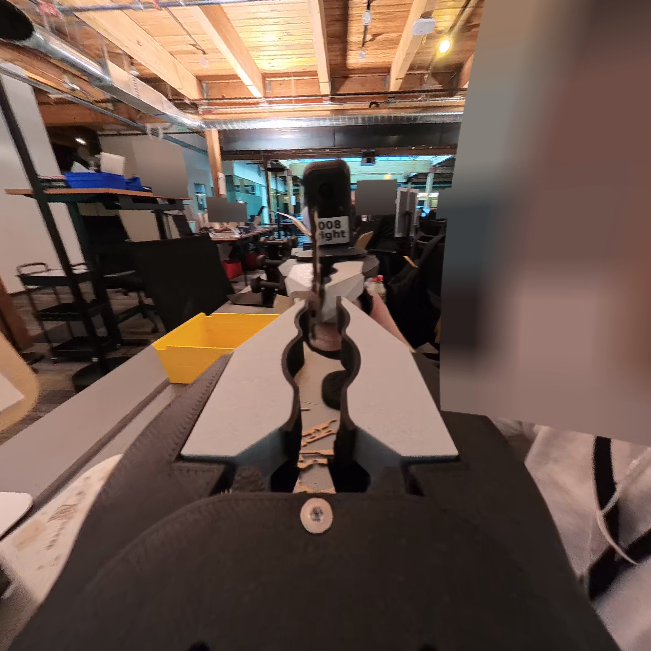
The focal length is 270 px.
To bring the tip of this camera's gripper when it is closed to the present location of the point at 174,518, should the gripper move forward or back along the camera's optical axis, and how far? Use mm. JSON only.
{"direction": "back", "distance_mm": 103}

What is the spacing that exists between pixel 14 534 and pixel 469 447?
0.529 metres

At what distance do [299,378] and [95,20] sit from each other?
193.53 inches

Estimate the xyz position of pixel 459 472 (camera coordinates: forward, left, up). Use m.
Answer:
(0.060, -0.030, -0.033)

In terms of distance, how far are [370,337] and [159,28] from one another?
5.914 meters

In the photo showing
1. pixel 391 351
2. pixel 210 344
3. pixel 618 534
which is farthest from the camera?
pixel 210 344

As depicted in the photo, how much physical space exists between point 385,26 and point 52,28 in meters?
4.238

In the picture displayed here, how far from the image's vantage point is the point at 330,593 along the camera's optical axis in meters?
0.041

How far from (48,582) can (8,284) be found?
539.1cm

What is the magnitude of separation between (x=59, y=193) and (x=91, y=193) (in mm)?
222

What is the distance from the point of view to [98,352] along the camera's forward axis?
1.820 metres

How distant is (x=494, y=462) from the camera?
6.2 cm

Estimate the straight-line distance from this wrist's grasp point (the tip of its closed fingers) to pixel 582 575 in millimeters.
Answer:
351

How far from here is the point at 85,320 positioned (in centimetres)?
175.5

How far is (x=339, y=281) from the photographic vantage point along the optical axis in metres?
0.190

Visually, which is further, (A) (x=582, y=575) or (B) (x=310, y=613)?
(A) (x=582, y=575)

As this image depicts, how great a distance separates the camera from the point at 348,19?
362.4cm

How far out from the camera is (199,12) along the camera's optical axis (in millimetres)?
2924

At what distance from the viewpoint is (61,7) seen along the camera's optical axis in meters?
2.551

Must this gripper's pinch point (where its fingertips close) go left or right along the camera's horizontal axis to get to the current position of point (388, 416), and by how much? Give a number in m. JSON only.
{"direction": "right", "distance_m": 0.017}

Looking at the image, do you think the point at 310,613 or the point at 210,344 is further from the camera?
the point at 210,344

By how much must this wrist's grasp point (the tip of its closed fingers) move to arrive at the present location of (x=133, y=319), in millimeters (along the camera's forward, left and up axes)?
(2799, 2079, 53)

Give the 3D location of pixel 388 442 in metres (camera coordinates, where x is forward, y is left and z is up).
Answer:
(0.066, -0.015, -0.028)

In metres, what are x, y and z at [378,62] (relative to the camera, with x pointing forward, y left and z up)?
(4.626, -0.893, 4.459)

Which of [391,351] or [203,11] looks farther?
[203,11]

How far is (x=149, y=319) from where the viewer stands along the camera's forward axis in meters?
2.928

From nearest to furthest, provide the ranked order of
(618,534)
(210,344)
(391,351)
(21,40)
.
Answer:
(391,351) < (618,534) < (210,344) < (21,40)
